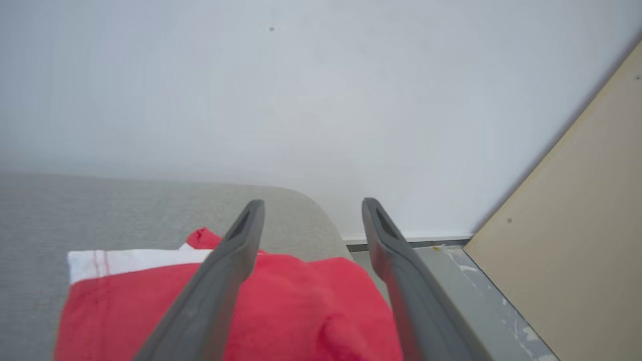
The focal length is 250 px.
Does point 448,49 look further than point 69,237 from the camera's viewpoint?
Yes

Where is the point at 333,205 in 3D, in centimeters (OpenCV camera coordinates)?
(2.8, 1.7, 61.1)

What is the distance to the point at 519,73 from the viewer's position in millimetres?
528

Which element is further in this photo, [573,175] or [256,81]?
[573,175]

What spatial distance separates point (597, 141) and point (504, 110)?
0.32 meters

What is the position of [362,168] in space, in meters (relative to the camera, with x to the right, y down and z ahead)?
(0.093, -0.071, 0.565)

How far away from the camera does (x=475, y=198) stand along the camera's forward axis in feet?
2.50

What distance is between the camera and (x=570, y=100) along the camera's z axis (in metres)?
0.62

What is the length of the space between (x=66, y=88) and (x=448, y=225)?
3.131ft

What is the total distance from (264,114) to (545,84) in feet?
2.19

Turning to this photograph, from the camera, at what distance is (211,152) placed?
444 millimetres

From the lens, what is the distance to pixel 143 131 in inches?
15.40

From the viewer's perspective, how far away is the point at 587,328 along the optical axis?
0.61m

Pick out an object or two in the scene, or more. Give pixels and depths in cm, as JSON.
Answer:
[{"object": "panel", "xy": [577, 240], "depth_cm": 65.1}, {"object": "wall", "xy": [301, 100], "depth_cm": 43.4}]

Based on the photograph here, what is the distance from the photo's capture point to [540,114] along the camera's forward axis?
2.041 feet

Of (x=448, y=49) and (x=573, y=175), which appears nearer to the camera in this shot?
(x=448, y=49)

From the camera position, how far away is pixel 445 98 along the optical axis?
514 mm

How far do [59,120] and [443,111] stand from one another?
2.265 ft
